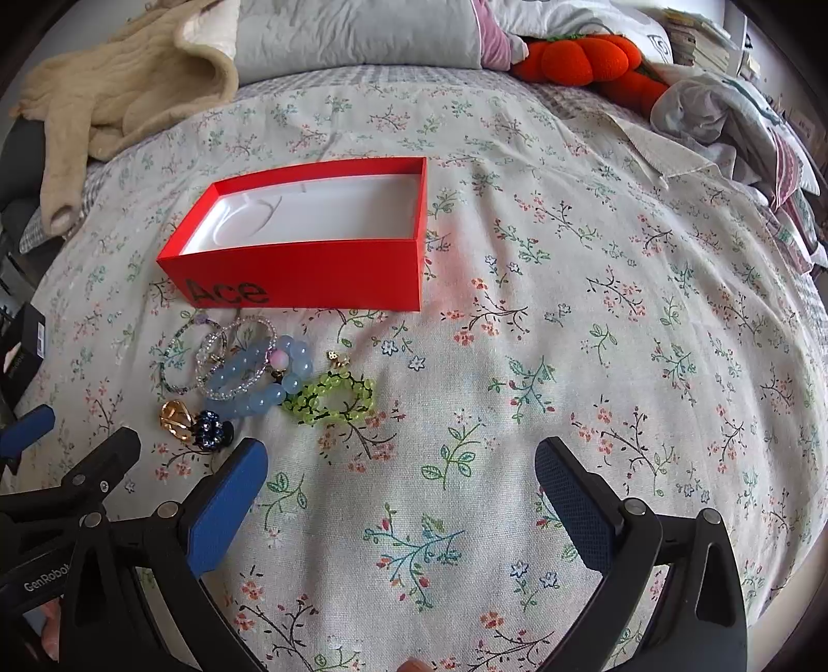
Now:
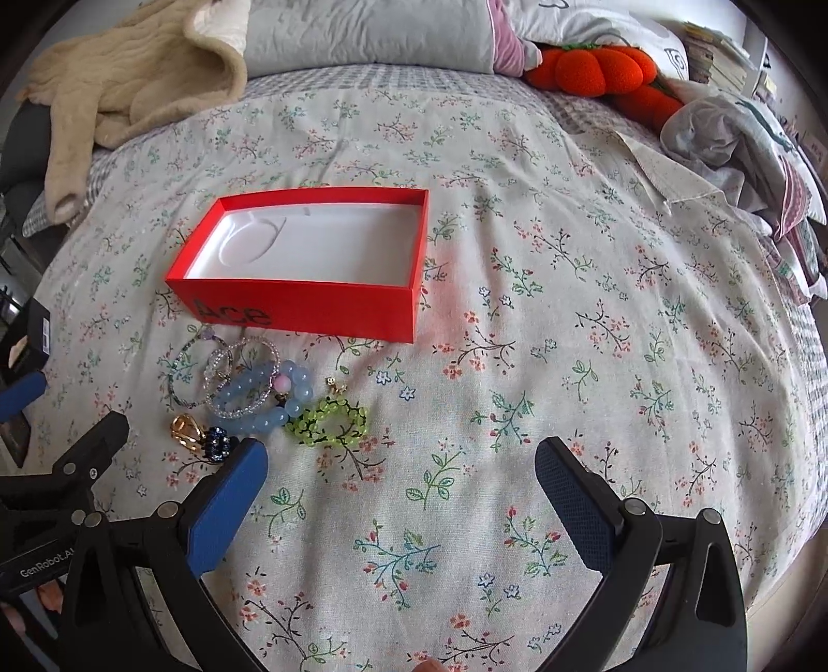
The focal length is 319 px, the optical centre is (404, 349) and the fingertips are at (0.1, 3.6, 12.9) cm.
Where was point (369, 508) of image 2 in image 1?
[379, 490]
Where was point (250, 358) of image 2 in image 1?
[245, 338]
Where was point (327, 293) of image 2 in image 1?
[326, 255]
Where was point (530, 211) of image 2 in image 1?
[529, 185]
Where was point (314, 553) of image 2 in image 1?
[318, 547]
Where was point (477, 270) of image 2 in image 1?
[481, 239]
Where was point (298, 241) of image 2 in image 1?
[294, 216]
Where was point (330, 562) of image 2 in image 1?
[336, 557]
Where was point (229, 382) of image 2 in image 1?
[223, 365]
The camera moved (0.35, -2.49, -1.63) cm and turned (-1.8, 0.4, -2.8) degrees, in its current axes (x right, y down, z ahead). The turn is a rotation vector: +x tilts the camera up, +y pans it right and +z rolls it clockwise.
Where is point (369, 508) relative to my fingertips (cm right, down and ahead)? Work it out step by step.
In image 1: (379, 490)
Lens distortion: too large to triangulate
Depth: about 15.7 cm
Right of the camera: about -1.9 cm
Down from the camera: about 8.6 cm
From the fingertips = (right, down, depth) - fingertips = (-1.9, 8.6, 15.7) - (0.1, 3.6, 12.9) = (-2.0, 5.0, 2.8) cm
Would closing now pinch that exact spot? no
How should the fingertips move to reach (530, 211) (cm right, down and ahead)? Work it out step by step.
In image 1: (529, 185)
Lens distortion: too large to triangulate
Depth: about 26.8 cm
Right of the camera: about 12.0 cm
Down from the camera: about -13.2 cm
From the fingertips = (right, down, depth) - fingertips = (12.0, -13.2, 26.8) - (0.1, 3.6, 12.9) = (11.9, -16.8, 13.9) cm
Would closing now pinch that exact spot? no
